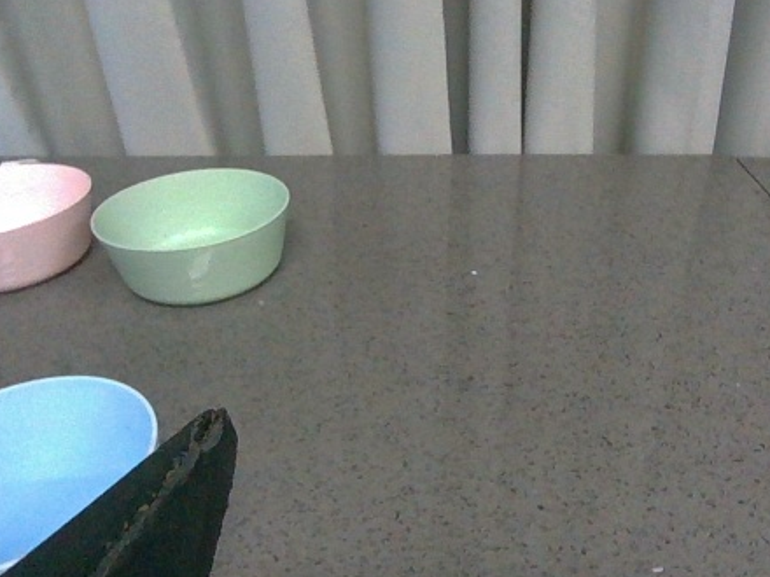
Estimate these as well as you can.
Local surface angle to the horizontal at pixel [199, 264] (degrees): 76
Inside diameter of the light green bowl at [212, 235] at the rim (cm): 11.4
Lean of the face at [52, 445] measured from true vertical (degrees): 4
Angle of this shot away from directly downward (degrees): 58
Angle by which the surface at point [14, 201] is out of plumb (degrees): 29
